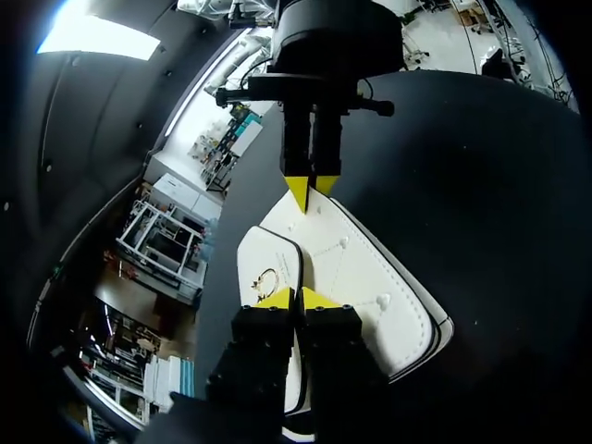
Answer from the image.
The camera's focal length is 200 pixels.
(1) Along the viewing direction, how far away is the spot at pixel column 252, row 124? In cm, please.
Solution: About 144.1 centimeters from the camera.
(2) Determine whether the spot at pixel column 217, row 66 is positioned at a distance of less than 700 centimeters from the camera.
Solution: Yes
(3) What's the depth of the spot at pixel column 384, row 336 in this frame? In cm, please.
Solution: I'd estimate 8.0 centimeters.
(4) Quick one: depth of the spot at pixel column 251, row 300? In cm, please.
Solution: 15.9 centimeters from the camera.
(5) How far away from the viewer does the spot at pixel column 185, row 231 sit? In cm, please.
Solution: 361.4 centimeters or so.
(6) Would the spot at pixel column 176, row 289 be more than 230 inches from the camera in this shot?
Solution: No
